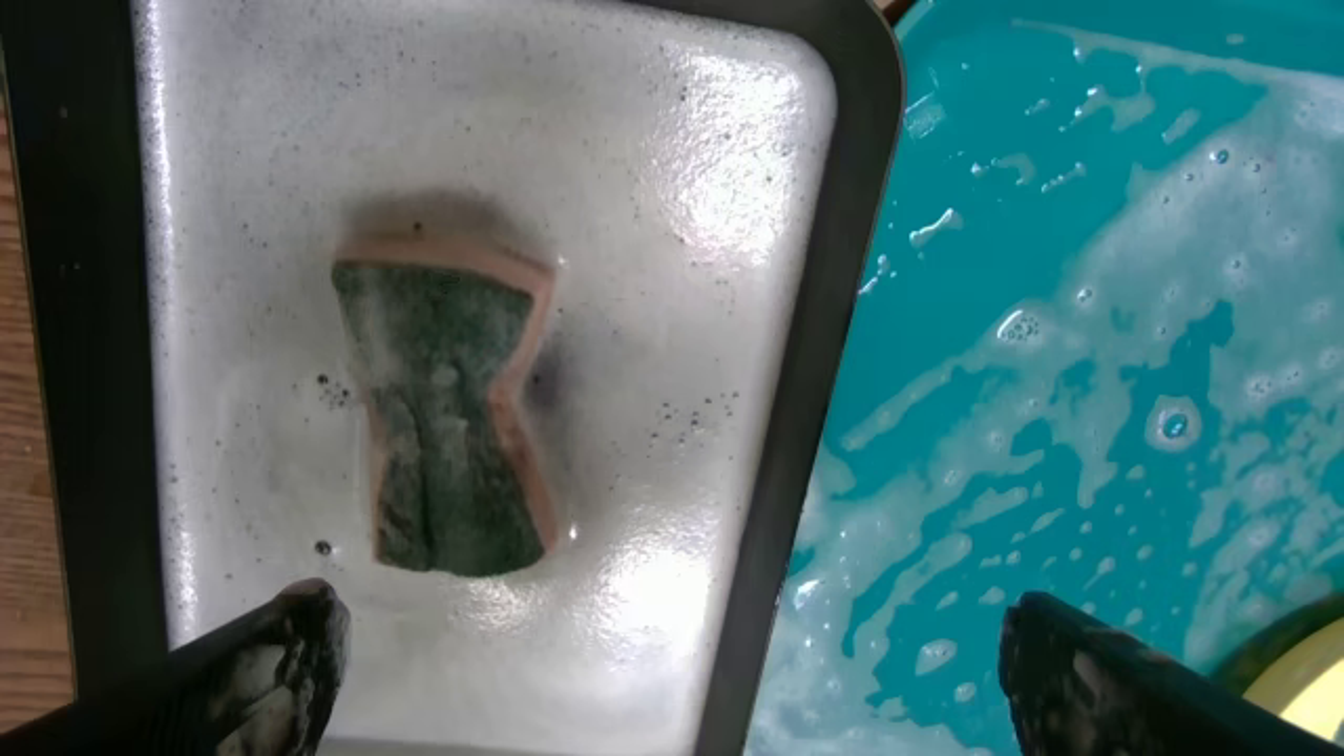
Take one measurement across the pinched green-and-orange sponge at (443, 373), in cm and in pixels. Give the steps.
Real span ≈ 9.2 cm
Edges: (442, 236), (445, 572)
Apparent span = √((445 - 442)² + (572 - 236)²) = 336 px
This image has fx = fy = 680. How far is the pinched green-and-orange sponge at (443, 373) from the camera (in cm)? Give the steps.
Depth = focal length · real span / apparent span = 680 · 9.2 / 336 = 18.6 cm
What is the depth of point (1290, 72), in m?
0.19
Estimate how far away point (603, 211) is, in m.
0.18
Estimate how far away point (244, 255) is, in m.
0.18
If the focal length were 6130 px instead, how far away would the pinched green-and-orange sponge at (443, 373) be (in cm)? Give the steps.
Depth = focal length · real span / apparent span = 6130 · 9.2 / 336 = 167.8 cm
